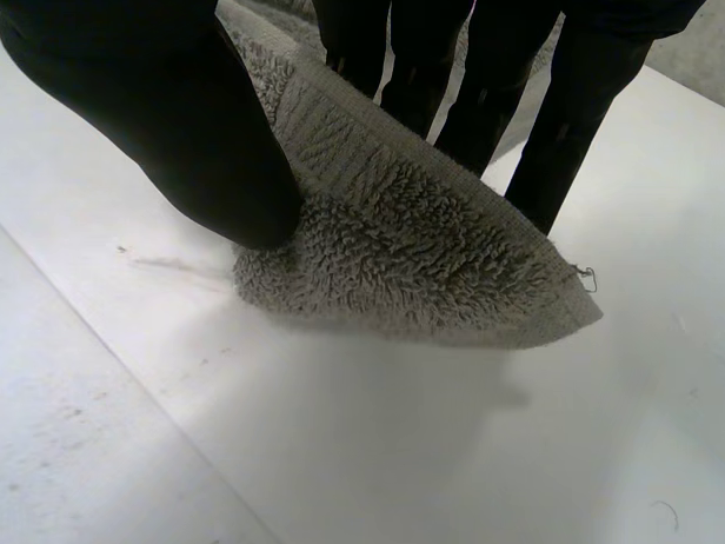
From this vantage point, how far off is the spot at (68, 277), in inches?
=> 5.5
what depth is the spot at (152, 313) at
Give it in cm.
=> 13.8
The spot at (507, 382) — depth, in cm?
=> 15.7
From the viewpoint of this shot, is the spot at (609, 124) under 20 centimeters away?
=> no
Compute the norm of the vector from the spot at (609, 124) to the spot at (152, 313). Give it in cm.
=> 32.9
